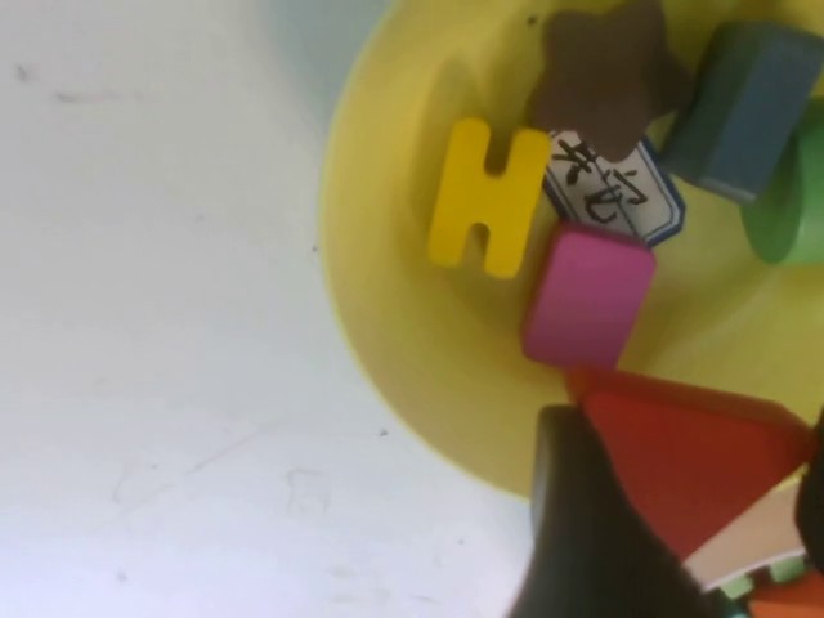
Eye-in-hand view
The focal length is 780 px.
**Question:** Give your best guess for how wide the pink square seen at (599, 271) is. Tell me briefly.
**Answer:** To grasp the pink square seen at (599, 271), the gripper must open about 0.023 meters.

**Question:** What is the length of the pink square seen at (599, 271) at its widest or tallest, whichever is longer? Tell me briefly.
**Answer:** End to end, the pink square seen at (599, 271) spans about 0.033 meters.

